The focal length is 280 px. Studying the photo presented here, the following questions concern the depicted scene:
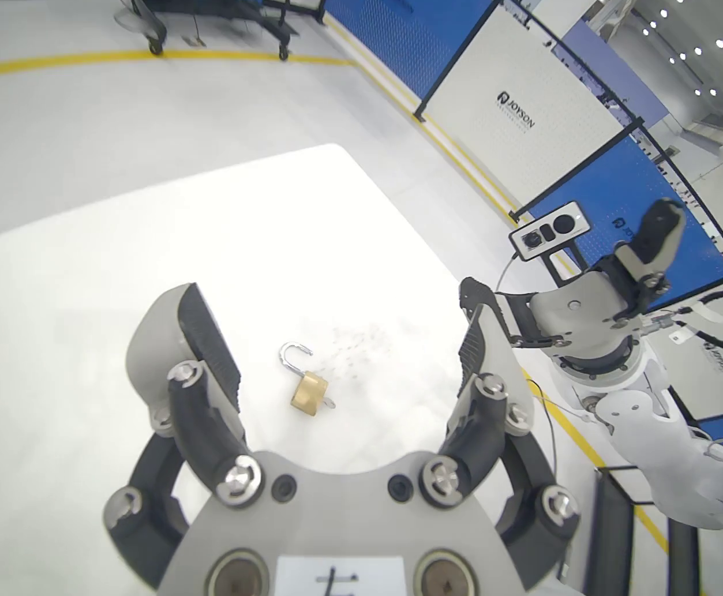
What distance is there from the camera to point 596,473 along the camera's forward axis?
1.72 meters

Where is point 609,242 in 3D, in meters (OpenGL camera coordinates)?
(2.311, 0.516, -2.545)

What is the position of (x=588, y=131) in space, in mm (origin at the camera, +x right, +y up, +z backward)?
(1847, 1346, -2166)

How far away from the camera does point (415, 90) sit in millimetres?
2677

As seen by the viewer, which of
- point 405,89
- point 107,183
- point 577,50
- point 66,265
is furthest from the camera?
point 405,89

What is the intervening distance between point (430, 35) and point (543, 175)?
1.61 meters

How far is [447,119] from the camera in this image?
105.74 inches

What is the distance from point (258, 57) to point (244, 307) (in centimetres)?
239.4

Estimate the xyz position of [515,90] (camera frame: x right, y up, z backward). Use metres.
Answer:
(1.304, 1.749, -2.269)

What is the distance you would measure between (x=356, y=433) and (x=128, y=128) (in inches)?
62.71

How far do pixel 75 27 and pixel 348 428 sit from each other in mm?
2382

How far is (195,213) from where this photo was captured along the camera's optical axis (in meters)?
0.37

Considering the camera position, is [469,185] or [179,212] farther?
[469,185]

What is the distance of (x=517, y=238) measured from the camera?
289 millimetres

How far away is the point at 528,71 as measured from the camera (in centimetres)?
214.6

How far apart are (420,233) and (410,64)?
190.8 centimetres

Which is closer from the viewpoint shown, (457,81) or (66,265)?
(66,265)

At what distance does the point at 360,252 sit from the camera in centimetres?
50.5

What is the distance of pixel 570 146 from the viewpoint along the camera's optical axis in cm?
229.2

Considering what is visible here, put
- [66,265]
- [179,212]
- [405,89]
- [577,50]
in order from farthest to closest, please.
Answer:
[405,89] → [577,50] → [179,212] → [66,265]

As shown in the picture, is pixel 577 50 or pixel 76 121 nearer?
pixel 76 121

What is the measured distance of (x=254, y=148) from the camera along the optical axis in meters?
1.46

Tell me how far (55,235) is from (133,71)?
67.59 inches
